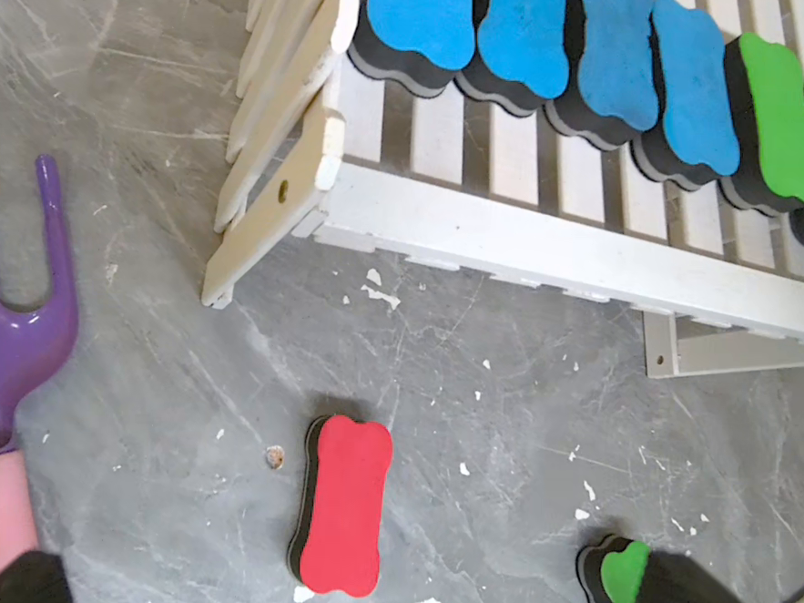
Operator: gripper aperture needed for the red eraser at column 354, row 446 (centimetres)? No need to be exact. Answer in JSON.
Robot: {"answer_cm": 4}
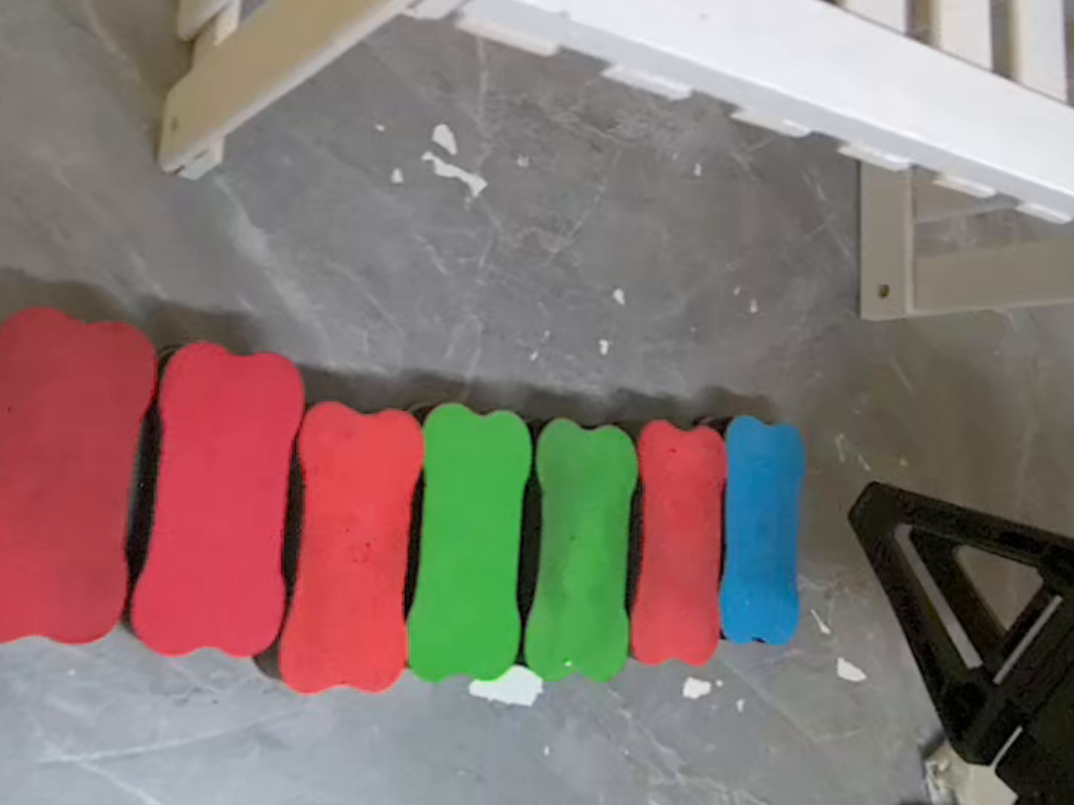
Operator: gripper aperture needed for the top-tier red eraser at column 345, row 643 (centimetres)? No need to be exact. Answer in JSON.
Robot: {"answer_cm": 3}
